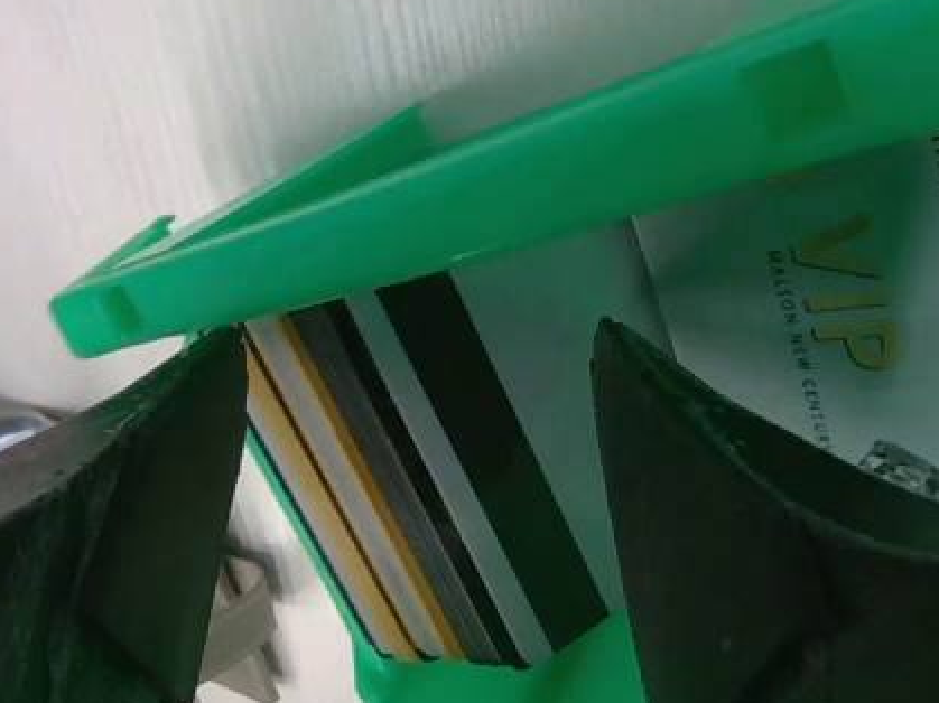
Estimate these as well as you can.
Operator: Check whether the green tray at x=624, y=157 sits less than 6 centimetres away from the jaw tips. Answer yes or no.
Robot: No
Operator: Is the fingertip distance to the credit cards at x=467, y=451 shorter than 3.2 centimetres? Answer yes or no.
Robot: Yes
